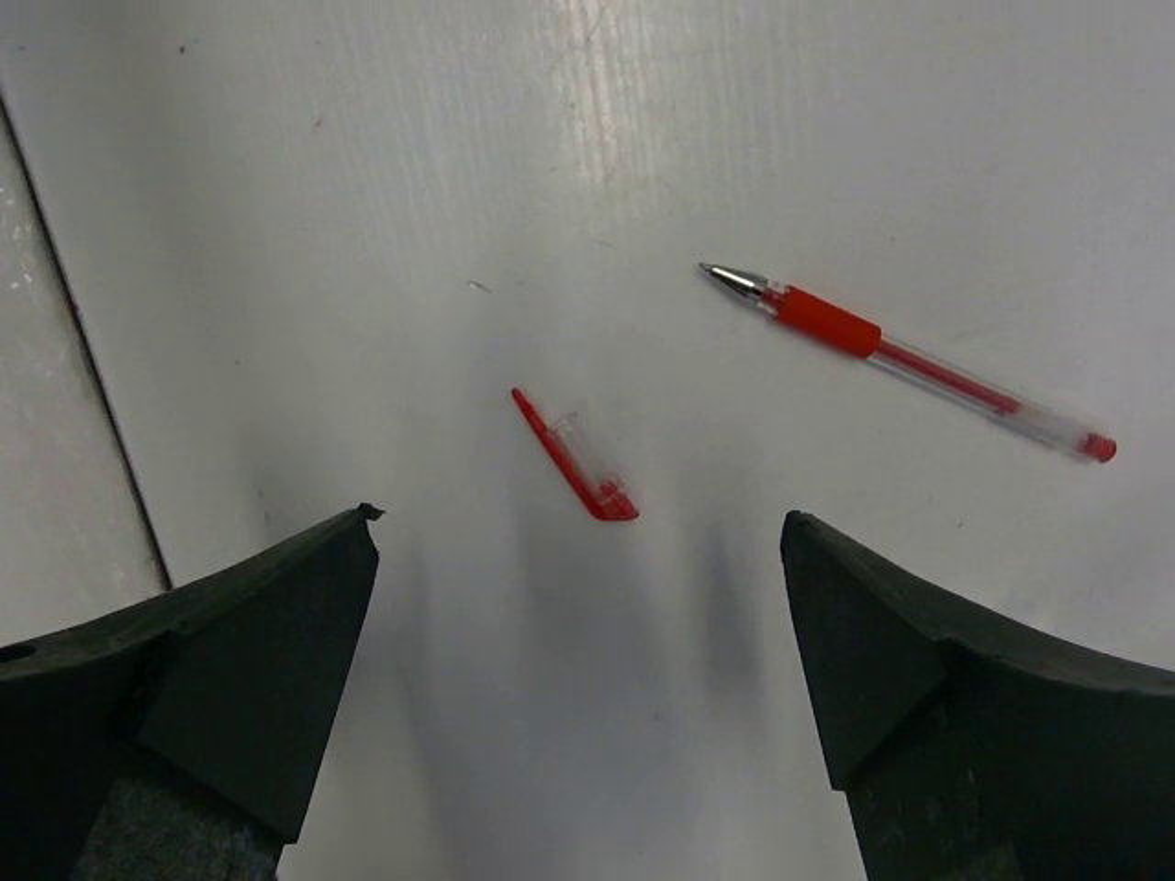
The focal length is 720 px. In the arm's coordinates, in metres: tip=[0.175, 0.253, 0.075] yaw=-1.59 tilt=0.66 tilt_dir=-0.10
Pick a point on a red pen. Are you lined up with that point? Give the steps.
Red pen: pixel (794, 307)
Going straight down, the gripper lands at: (571, 455)
Gap right in the image: about 0.061 m
Gap up in the image: about 0.043 m
Image right, in the arm's axes = (cos(yaw), sin(yaw)) = (cos(-1.59), sin(-1.59)) = (-0.019, -1.000)
Image up, in the arm's axes = (-sin(yaw), cos(yaw)) = (1.000, -0.019)
Move = gap right * image right + gap up * image up = 0.061 * (-0.019, -1.000) + 0.043 * (1.000, -0.019) = (0.042, -0.062) m
Target = tip + move = (0.175, 0.253) + (0.042, -0.062) = (0.217, 0.191) m
Length of the move = sqrt(0.042^2 + (-0.062)^2) = 0.075 m
Lined up (within 0.02 m)? 0.075 >= 0.02, so no
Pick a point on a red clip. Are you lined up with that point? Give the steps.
Red clip: pixel (601, 490)
Going straight down, the gripper lands at: (571, 455)
Gap right in the image: about 0.008 m
Gap up in the image: about -0.011 m
Image right, in the arm's axes = (cos(yaw), sin(yaw)) = (cos(-1.59), sin(-1.59)) = (-0.019, -1.000)
Image up, in the arm's axes = (-sin(yaw), cos(yaw)) = (1.000, -0.019)
Move = gap right * image right + gap up * image up = 0.008 * (-0.019, -1.000) + (-0.011) * (1.000, -0.019) = (-0.011, -0.008) m
Target = tip + move = (0.175, 0.253) + (-0.011, -0.008) = (0.164, 0.245) m
Length of the move = sqrt((-0.011)^2 + (-0.008)^2) = 0.014 m
Lined up (within 0.02 m)? 0.014 < 0.02, so yes
